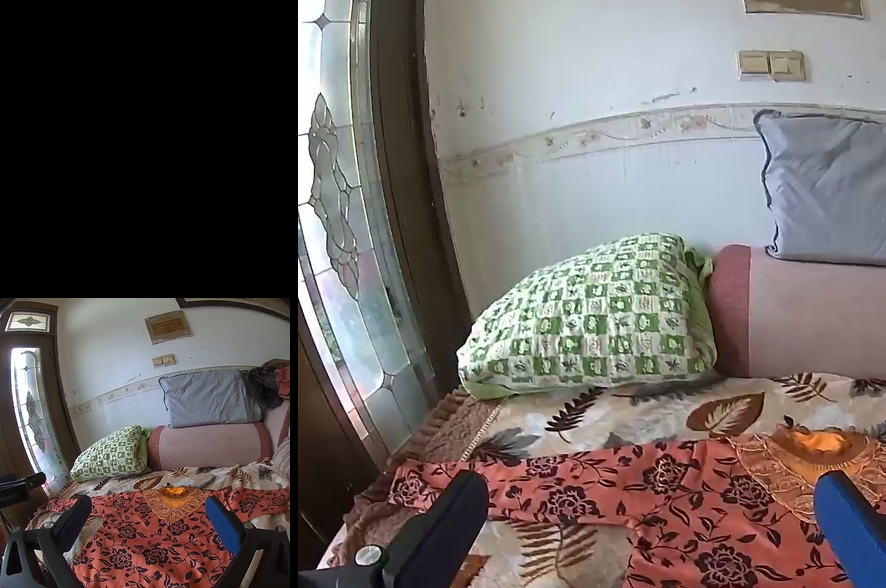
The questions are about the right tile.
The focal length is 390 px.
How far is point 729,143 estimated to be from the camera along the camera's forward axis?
90.2cm

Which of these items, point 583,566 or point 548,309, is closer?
point 583,566

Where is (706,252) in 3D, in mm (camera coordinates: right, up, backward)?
(307, 119, -1016)

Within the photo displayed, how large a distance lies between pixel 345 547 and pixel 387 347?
0.685 m

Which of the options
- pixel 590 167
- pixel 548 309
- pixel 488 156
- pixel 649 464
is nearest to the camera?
pixel 649 464

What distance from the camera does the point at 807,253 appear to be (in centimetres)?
76.8

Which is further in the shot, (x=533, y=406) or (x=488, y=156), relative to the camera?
(x=488, y=156)

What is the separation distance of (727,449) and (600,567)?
262 mm

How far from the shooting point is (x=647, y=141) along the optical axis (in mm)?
990

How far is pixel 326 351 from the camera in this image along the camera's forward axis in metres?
0.822

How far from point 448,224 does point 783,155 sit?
3.319 ft

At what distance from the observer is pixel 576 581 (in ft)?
1.102

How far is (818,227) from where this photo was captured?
0.747 meters

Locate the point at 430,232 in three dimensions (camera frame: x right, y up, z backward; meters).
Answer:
(-0.530, 0.217, -1.179)

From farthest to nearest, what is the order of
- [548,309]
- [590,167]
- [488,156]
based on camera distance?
[488,156]
[590,167]
[548,309]

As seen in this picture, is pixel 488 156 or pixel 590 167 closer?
pixel 590 167

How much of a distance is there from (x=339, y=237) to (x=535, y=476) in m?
0.820

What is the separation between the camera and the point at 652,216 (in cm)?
105.0

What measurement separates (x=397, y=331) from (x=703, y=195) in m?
0.950

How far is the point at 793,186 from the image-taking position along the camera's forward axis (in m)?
0.765

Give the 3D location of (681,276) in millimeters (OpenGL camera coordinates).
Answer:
(186, 40, -798)

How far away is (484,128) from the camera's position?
46.02 inches

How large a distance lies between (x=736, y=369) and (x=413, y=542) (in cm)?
77.3
